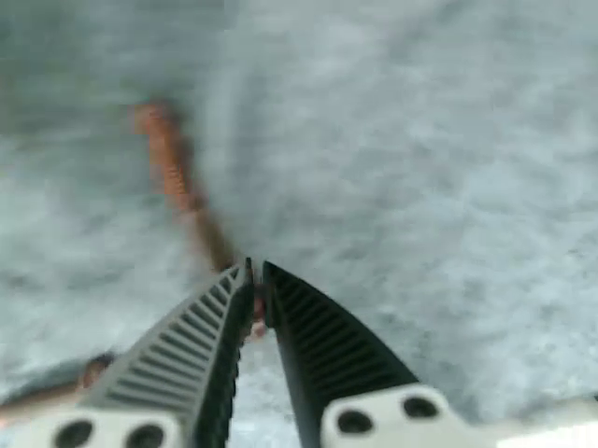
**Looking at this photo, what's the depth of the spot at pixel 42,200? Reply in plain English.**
Approximately 0.115m.

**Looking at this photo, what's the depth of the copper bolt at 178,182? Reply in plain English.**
Approximately 0.115m.

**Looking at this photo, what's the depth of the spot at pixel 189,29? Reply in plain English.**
Approximately 0.095m.

